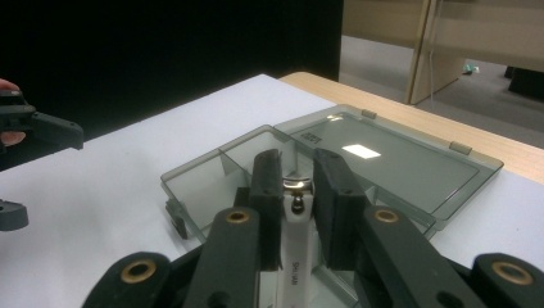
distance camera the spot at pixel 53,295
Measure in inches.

around 8.7 inches

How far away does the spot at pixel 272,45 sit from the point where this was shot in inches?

around 44.3 inches

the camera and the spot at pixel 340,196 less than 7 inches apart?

yes

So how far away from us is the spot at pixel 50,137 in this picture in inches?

around 9.5 inches

